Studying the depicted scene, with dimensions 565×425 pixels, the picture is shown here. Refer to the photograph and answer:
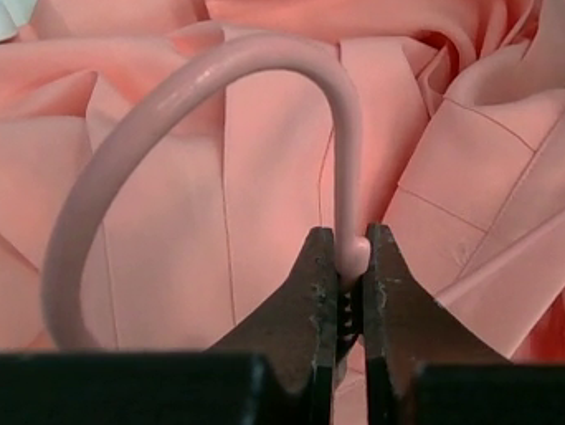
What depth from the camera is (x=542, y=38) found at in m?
0.323

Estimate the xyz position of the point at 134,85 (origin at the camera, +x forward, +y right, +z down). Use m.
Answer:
(0.309, -0.070, -0.061)

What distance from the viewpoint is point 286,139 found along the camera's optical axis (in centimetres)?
27.9

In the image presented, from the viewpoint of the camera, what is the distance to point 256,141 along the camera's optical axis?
0.276m

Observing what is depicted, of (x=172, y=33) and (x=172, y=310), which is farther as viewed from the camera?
(x=172, y=33)

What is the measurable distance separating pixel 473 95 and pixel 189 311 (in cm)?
16.4

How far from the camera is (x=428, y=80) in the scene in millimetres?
323

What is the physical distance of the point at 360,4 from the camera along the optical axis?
33.2 centimetres

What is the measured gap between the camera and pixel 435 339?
0.083 meters

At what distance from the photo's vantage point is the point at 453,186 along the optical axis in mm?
277

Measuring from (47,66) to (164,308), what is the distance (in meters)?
0.127

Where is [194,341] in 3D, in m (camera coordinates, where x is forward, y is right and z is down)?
(0.260, -0.034, 0.050)

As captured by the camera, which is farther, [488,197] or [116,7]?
[116,7]

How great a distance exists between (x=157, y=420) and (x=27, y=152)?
27.2 cm

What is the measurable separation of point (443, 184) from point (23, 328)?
0.597ft

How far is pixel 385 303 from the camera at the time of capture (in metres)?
0.097

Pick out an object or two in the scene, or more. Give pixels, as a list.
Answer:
- hanger [199, 88]
